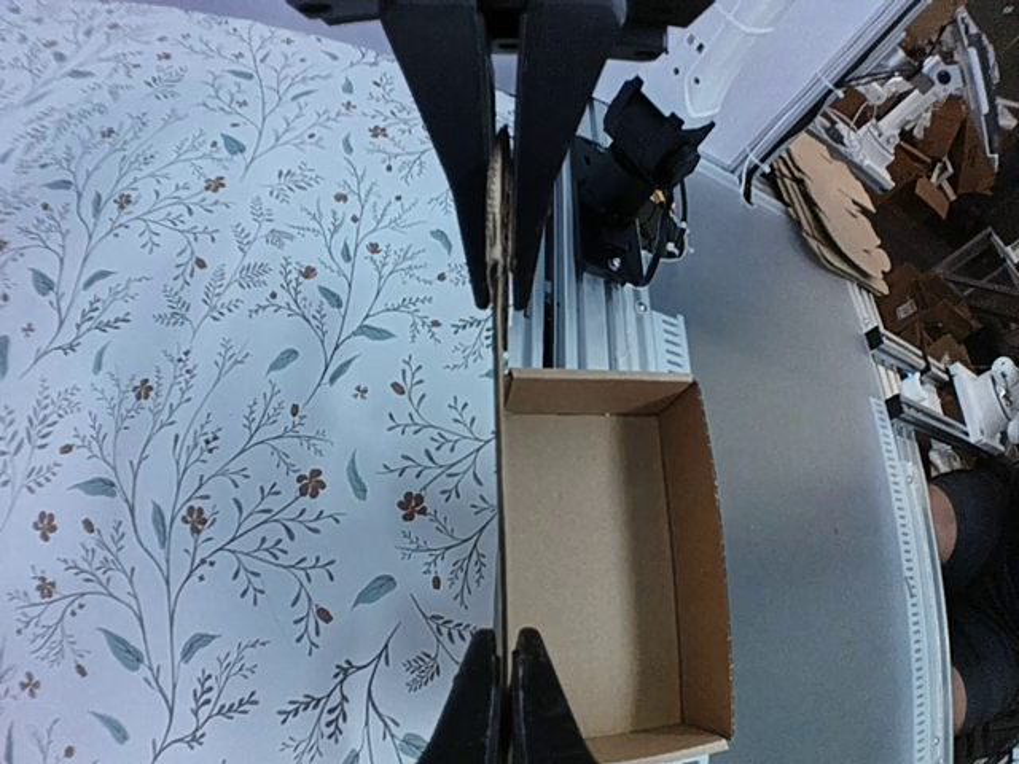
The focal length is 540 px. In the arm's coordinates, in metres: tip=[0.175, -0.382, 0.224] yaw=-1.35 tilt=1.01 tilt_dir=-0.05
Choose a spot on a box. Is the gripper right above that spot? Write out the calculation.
Box: pixel (607, 468)
Spot straight below the gripper: (353, 646)
Gap right in the image ≈ 0.109 m
Gap up in the image ≈ 0.094 m
Image right, in the arm's axes = (cos(yaw), sin(yaw)) = (cos(-1.35), sin(-1.35)) = (0.219, -0.976)
Image up, in the arm's axes = (-sin(yaw), cos(yaw)) = (0.976, 0.219)
Move = gap right · image right + gap up · image up = 0.109 · (0.219, -0.976) + 0.094 · (0.976, 0.219) = (0.116, -0.086) m
Target = tip + move = (0.175, -0.382) + (0.116, -0.086) = (0.291, -0.468) m
Distance to move = √(0.116² + (-0.086)²) = 0.144 m
Lined up (within 0.02 m)? 0.144 ≥ 0.02, so no
